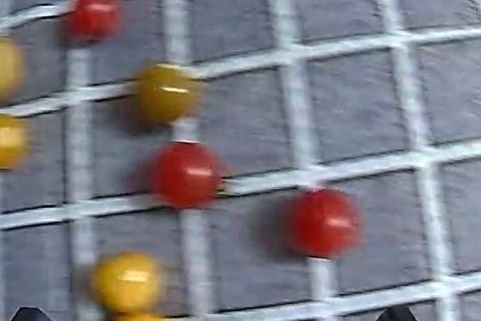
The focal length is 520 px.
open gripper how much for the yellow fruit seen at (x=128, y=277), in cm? About 2.1 cm, judging by the image.
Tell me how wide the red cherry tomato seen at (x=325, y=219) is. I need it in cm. Something like 2.1 cm.
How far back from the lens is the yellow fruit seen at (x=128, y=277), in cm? 15.6 cm from the camera.
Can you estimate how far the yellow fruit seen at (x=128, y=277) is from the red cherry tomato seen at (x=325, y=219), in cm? Approximately 6.1 cm.
